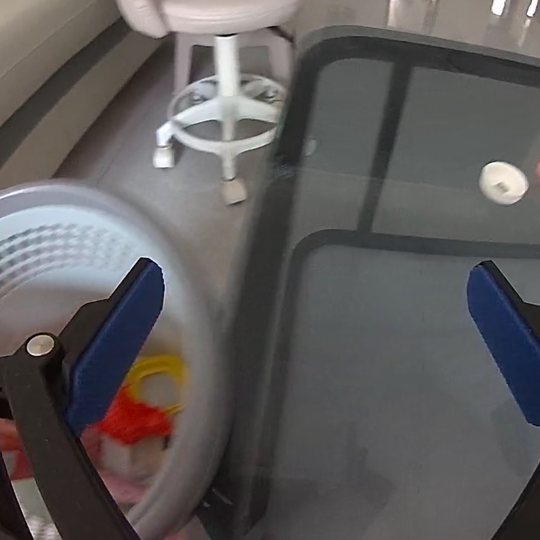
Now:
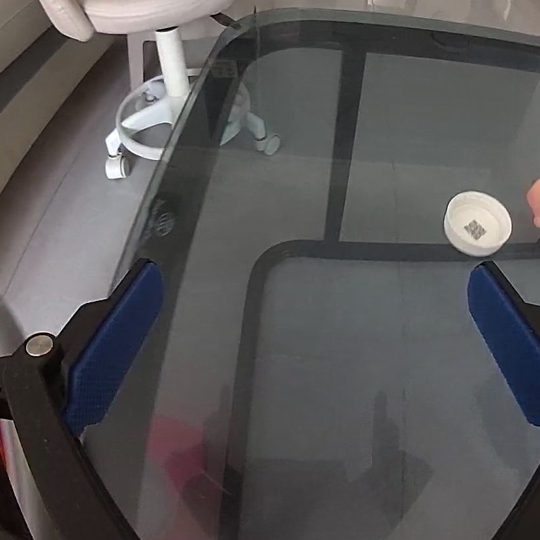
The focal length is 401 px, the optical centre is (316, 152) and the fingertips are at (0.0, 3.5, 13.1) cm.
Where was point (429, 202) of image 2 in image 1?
[451, 202]
